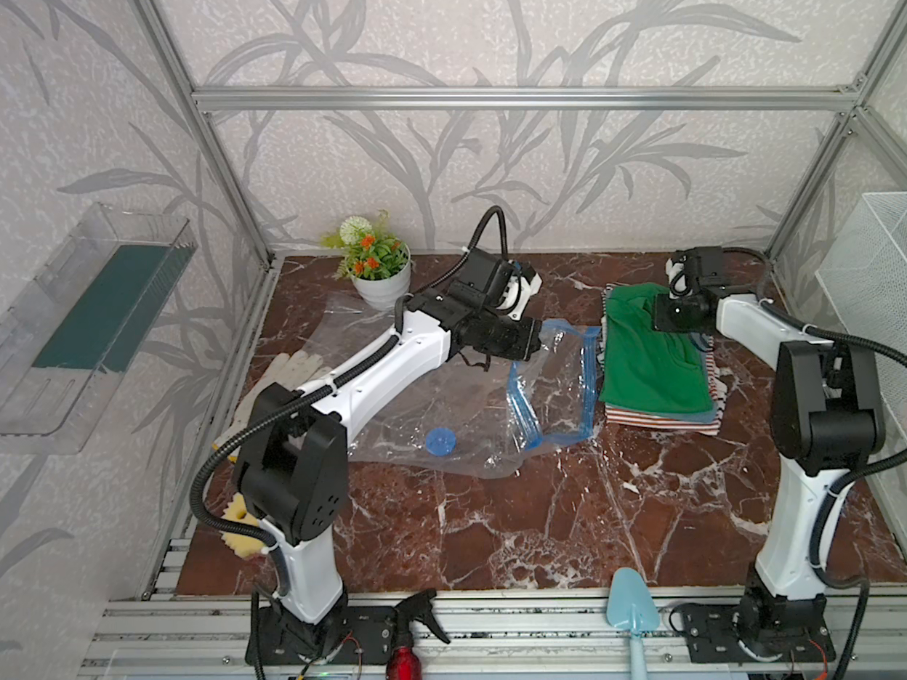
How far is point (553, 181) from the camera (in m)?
1.135
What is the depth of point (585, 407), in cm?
95.7
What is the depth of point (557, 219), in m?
1.206
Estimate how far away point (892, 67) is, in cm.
90.2
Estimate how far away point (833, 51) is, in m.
0.918
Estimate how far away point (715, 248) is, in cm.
83.9
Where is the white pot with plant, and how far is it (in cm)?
(378, 265), 101.2 cm
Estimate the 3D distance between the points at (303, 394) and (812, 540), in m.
0.582
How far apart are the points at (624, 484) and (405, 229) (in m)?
0.715
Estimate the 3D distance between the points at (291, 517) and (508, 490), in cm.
47.0
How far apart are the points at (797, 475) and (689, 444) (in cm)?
36.6
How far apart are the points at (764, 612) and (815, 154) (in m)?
0.849
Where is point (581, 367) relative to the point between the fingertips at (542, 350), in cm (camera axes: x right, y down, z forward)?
8.0, 4.1, 10.3
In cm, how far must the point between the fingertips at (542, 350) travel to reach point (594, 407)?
17.0
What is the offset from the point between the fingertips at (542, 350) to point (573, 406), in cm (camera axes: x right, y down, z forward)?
6.8, 11.4, 12.2
